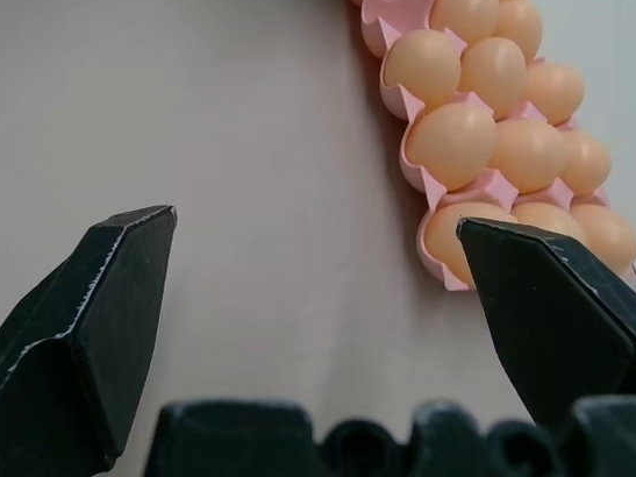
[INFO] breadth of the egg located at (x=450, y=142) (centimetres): 3.6
